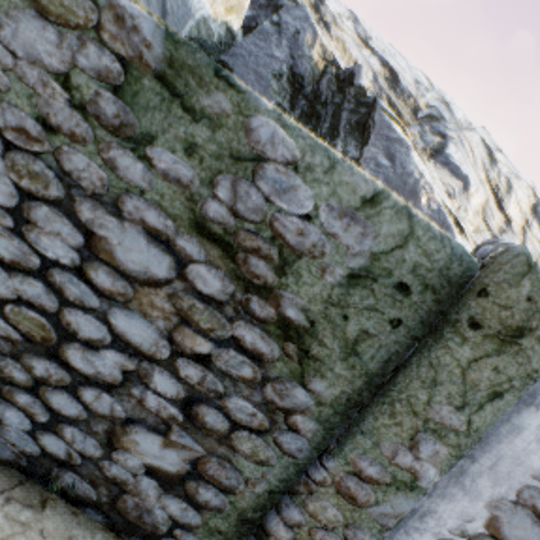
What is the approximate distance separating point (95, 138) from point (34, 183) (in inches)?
18.2

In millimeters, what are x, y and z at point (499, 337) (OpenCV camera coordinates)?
(1370, 421, 3552)

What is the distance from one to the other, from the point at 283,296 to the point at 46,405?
5.85 ft

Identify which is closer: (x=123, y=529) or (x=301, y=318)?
(x=301, y=318)

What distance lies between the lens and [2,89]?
12.3ft

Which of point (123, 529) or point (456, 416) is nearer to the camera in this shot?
point (456, 416)

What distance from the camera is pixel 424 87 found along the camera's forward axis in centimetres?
1491

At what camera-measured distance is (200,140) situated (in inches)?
146

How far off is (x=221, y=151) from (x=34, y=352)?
1.77m

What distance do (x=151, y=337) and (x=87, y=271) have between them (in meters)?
0.56

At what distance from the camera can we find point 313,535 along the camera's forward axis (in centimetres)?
382

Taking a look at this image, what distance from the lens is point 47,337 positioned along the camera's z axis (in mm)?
3940

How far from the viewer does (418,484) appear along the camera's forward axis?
3.72m

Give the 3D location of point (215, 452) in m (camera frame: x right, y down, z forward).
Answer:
(-0.37, 1.26, 3.95)

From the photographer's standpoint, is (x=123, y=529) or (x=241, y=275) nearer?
(x=241, y=275)

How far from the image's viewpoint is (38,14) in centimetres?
369

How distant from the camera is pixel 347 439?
377cm

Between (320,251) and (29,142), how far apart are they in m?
1.82

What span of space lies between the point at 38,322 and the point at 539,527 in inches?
143

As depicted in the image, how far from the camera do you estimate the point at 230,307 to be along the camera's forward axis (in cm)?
381

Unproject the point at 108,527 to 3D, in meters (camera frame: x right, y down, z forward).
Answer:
(-1.18, 1.88, 4.11)
